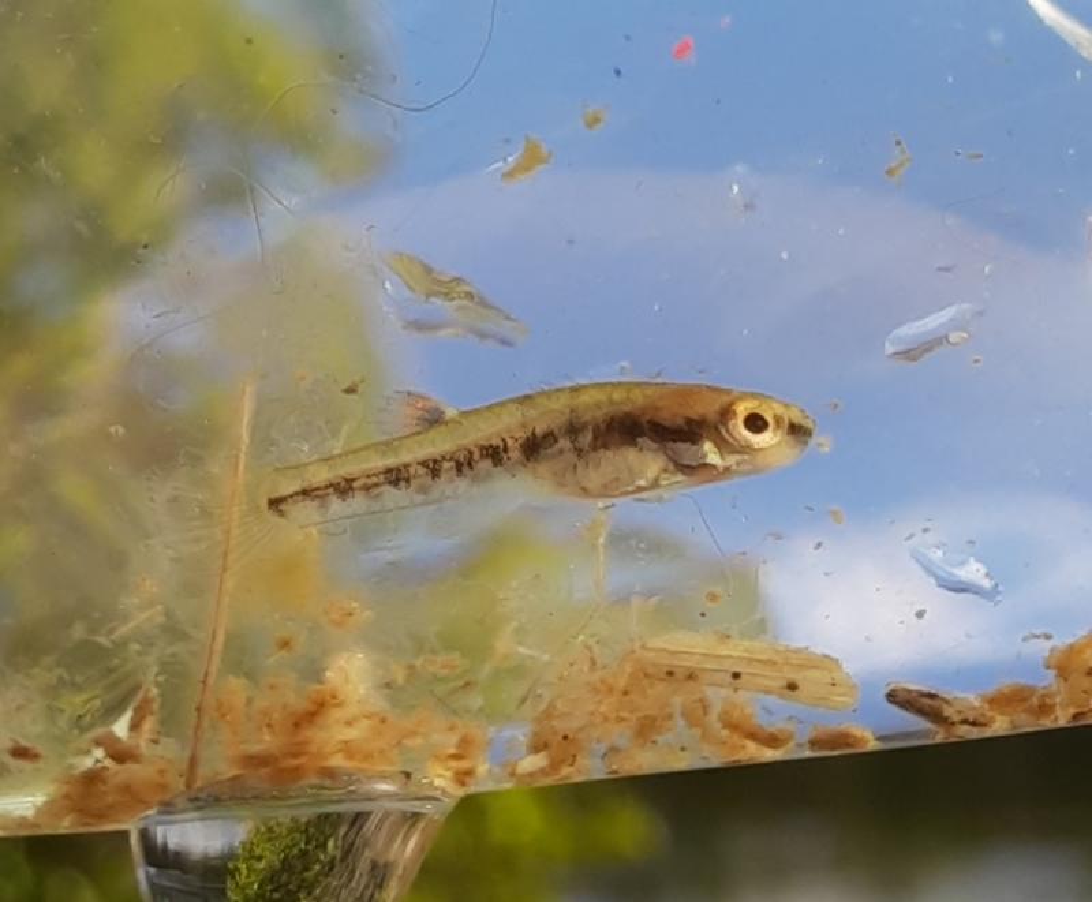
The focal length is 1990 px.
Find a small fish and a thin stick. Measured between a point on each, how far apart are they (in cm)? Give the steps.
Small fish: at (556, 448), depth: about 6.7 cm
Thin stick: at (223, 588), depth: about 6.9 cm
Difference in the image plane: about 1.3 cm
Depth difference = 6.9 - 6.7 = 0.2 cm
Straight-line distance = sqrt(difference in the image plane^2 + depth difference^2) = sqrt(1.3^2 + 0.2^2) = 1.3 cm
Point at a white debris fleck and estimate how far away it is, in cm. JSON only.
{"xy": [956, 571], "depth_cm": 6.8}
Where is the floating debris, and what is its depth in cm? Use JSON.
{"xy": [750, 667], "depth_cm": 6.9}
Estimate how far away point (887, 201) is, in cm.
6.7
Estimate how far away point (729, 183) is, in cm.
6.7
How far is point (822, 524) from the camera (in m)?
0.068
